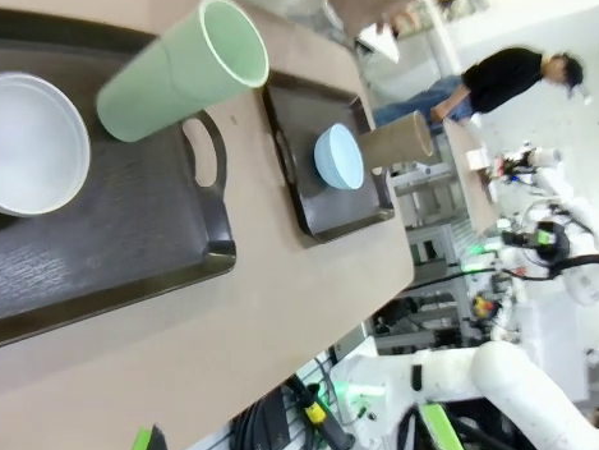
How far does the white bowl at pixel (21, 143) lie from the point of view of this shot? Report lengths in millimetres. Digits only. 332
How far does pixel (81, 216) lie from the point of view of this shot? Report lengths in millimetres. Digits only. 407
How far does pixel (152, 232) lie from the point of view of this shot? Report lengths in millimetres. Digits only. 490
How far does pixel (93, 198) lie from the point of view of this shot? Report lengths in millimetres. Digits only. 425
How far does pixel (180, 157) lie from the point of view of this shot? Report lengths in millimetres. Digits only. 563
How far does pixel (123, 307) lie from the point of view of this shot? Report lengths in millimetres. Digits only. 430
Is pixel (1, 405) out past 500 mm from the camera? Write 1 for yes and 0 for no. 0
